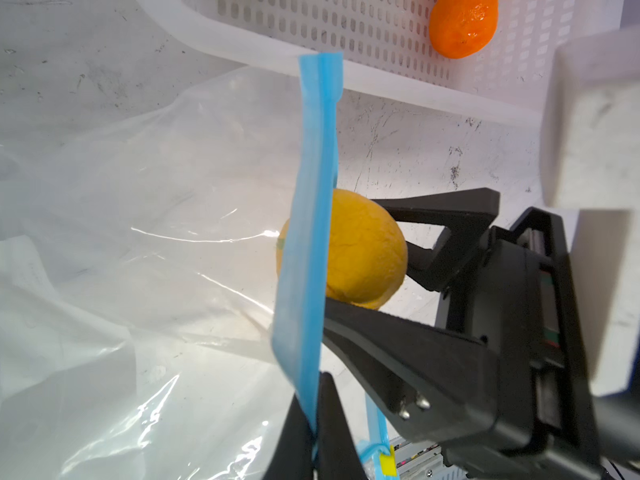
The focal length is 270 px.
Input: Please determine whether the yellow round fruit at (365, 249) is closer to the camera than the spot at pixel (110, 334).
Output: yes
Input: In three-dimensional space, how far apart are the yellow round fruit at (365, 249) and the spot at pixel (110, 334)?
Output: About 22.0 cm apart.
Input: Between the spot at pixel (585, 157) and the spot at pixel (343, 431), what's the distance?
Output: It comes to 8.3 cm.
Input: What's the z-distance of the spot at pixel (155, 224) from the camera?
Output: Roughly 21.3 cm from the viewpoint.
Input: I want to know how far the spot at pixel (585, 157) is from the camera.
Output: Its depth is about 6.1 cm.
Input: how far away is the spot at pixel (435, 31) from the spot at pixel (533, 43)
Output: The distance is about 9.7 cm.
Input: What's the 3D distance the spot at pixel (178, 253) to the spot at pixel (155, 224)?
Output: Somewhere around 2.8 cm.
